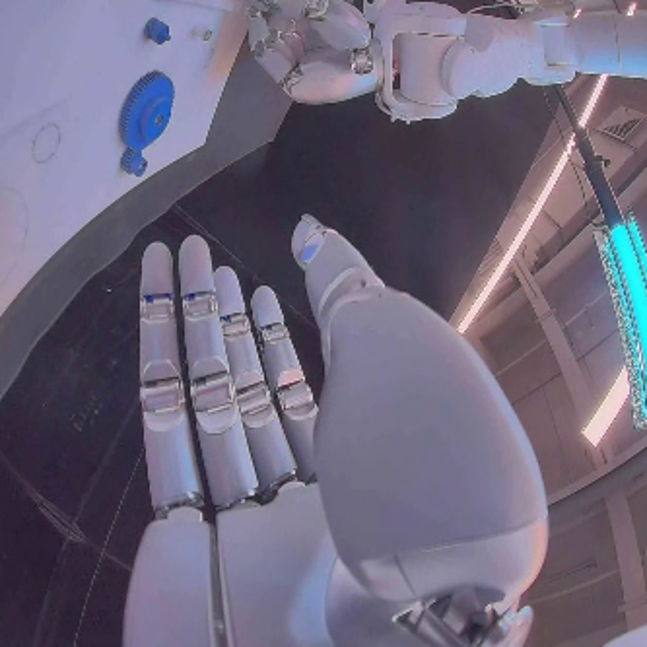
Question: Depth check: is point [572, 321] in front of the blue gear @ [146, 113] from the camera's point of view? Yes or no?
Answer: No

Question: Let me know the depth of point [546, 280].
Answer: 1.95 m

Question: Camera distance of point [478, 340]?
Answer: 2.44 m

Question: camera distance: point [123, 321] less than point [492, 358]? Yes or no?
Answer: Yes

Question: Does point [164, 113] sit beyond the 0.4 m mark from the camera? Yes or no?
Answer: No

